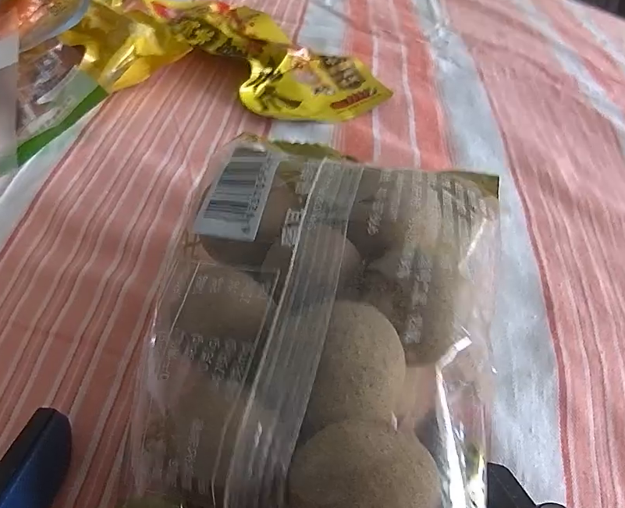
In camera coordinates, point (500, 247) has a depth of 16.5 centimetres.
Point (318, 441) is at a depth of 6.9 centimetres.
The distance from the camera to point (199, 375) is 7.7 centimetres.
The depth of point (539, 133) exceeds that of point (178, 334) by 13.9 centimetres.
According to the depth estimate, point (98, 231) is 15.3 centimetres from the camera.
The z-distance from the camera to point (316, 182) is 10.3 centimetres.
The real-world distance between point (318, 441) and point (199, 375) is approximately 2.3 centimetres.
